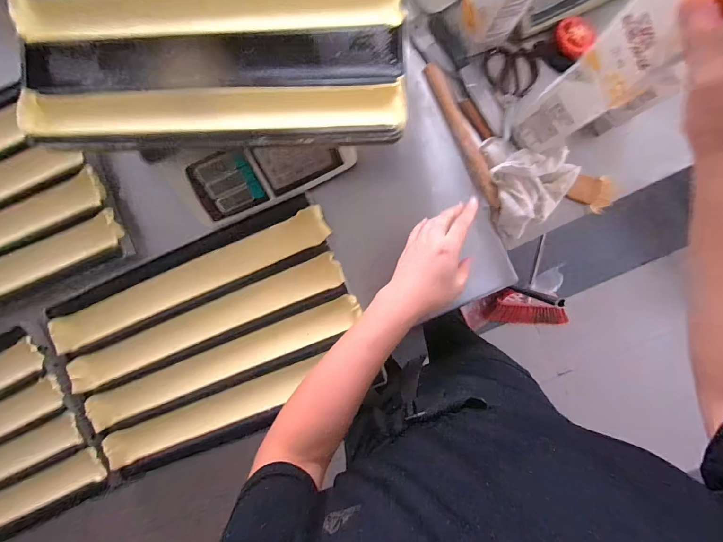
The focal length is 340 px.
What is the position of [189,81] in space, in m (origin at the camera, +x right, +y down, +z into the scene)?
(-0.309, -0.342, 0.603)

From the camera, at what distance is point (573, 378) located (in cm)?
135.9

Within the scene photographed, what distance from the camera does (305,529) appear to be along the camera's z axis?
0.357m

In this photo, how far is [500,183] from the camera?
61.1 centimetres

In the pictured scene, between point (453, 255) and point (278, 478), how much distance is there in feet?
1.099

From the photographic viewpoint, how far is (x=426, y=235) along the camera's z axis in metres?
0.479

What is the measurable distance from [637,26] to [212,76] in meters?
0.615

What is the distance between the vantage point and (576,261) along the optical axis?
4.157ft

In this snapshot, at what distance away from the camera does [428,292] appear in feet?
1.443

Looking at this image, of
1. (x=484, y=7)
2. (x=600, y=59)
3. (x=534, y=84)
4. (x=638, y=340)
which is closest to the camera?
(x=600, y=59)

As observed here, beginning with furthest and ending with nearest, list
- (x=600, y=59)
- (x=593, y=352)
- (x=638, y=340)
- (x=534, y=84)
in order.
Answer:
(x=593, y=352) > (x=638, y=340) > (x=534, y=84) > (x=600, y=59)

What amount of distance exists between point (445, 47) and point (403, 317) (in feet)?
1.781

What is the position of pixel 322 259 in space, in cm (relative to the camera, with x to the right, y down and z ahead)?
(-7.3, -2.2, 63.1)

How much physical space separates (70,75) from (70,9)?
0.361 feet

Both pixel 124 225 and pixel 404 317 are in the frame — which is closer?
pixel 404 317

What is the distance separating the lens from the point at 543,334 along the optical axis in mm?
1437

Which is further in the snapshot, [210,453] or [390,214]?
[210,453]

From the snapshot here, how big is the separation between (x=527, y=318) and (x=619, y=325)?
0.310 m

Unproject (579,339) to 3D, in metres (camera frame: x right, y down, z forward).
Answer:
(0.873, 0.274, 1.345)

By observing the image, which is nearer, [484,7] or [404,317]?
[404,317]

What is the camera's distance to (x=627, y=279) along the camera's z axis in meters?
1.177

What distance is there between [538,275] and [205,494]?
1313 mm

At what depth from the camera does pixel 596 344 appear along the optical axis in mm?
1295
